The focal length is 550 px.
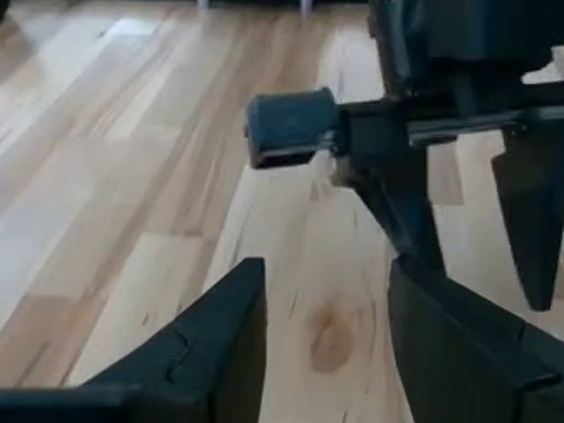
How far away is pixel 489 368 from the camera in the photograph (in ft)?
0.218

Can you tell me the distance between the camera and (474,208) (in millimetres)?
308

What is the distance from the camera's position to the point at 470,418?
0.072m

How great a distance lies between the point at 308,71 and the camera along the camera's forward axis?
1.440 ft

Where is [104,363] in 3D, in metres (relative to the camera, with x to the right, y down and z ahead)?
(-0.078, 0.066, 0.241)

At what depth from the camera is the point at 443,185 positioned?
0.324 meters

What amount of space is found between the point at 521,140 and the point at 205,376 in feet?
0.631

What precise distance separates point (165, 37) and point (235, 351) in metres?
0.479

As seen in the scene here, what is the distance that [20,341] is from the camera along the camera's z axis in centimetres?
25.2

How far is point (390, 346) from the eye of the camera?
0.793 ft

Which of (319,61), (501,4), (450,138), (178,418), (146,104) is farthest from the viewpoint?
(319,61)

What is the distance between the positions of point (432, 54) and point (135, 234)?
187 millimetres

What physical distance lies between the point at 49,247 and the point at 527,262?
240mm

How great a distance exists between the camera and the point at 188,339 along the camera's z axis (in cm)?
7.0

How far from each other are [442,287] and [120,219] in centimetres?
25.4

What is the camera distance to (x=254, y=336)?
0.271 feet

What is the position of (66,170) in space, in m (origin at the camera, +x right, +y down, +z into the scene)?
(-0.139, -0.027, 0.351)

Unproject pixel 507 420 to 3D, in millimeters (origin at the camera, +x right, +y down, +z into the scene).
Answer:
(26, 24, 63)

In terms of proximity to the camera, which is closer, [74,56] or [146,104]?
[146,104]

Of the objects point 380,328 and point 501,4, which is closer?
point 501,4

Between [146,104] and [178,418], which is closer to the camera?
[178,418]

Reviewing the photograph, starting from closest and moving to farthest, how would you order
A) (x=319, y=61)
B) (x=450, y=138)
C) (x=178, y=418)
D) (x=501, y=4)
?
(x=178, y=418) < (x=501, y=4) < (x=450, y=138) < (x=319, y=61)

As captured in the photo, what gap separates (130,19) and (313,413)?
44.9cm
